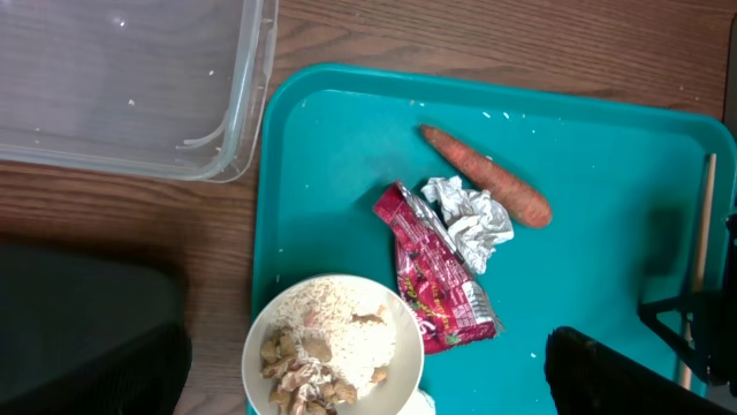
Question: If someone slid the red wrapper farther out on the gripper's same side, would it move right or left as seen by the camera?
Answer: Right.

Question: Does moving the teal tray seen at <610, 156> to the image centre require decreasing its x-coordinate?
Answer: Yes.

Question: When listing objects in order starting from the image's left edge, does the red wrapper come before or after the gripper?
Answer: After.

